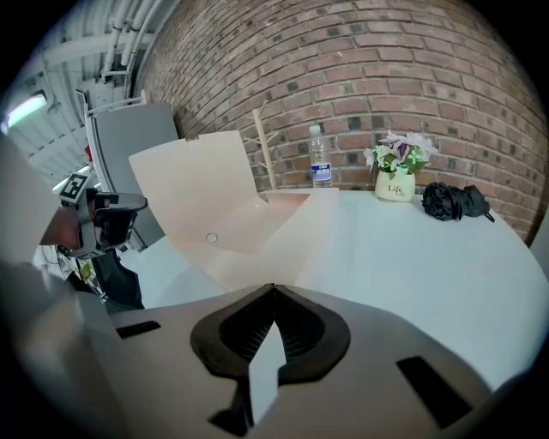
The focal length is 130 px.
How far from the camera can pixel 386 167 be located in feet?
0.88

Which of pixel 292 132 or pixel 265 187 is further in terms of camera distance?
pixel 265 187

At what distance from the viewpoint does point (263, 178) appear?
0.62 meters

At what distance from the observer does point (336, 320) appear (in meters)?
0.05

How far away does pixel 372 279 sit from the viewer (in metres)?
0.15

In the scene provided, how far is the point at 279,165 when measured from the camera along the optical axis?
537 millimetres

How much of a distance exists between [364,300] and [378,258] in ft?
0.27

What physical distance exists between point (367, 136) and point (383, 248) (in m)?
0.36

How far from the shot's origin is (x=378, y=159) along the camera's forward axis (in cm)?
26.0

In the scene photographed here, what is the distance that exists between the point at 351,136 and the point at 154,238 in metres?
1.09

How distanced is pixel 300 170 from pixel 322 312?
0.52 meters

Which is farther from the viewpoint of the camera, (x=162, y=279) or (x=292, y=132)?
(x=292, y=132)

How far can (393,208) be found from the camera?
0.883ft

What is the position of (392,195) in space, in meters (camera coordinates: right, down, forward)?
(0.335, -0.072, 0.288)

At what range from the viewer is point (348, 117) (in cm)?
31.9

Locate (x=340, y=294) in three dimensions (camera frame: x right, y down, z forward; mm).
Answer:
(90, 100, 149)

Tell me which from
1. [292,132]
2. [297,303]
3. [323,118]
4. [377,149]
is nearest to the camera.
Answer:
[297,303]
